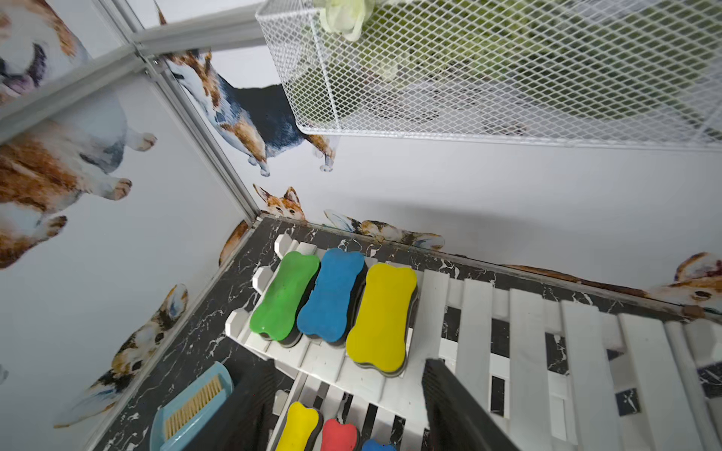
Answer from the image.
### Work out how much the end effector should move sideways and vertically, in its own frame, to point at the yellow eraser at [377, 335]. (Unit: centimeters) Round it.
Aligning the claw with the yellow eraser at [377, 335] in gripper coordinates takes 2 centimetres right and 5 centimetres down.

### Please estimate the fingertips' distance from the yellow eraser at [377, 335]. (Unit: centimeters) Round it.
The yellow eraser at [377, 335] sits 8 centimetres from the gripper's fingertips.

